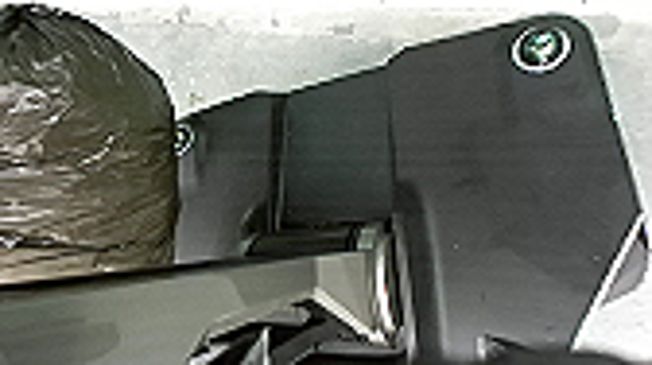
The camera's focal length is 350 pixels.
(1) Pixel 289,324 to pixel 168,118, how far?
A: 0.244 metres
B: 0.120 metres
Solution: A
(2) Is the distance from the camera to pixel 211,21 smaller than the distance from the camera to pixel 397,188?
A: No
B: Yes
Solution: A
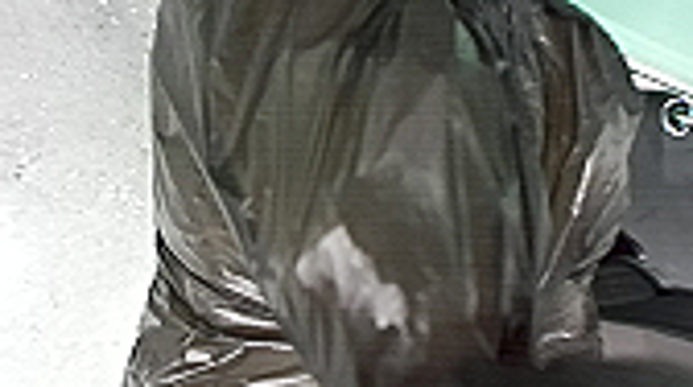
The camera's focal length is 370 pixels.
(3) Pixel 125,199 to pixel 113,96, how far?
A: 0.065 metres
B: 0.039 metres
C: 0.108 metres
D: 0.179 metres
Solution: D
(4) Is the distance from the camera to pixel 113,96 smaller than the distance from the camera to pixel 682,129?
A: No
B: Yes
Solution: A
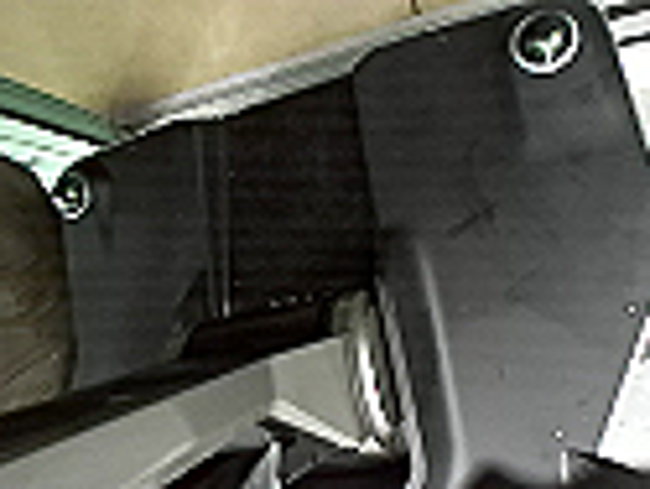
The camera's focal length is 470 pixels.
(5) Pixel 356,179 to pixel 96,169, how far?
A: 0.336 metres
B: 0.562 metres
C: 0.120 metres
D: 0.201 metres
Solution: A
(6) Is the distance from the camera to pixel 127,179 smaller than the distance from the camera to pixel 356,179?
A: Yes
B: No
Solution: B
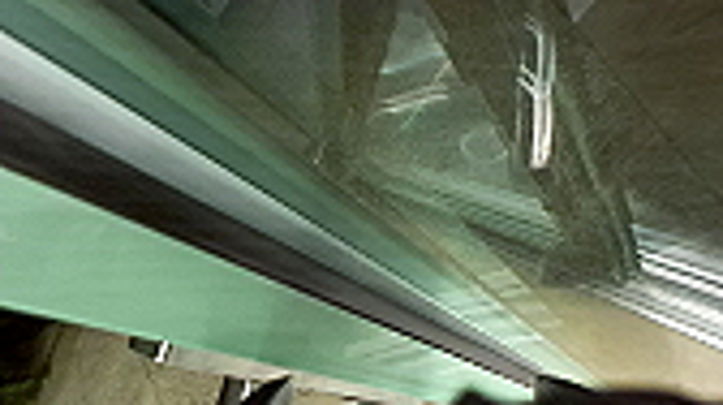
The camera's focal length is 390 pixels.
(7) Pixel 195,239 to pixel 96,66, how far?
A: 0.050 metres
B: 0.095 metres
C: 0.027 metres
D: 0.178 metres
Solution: A
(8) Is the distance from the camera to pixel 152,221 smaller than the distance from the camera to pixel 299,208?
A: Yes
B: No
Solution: A
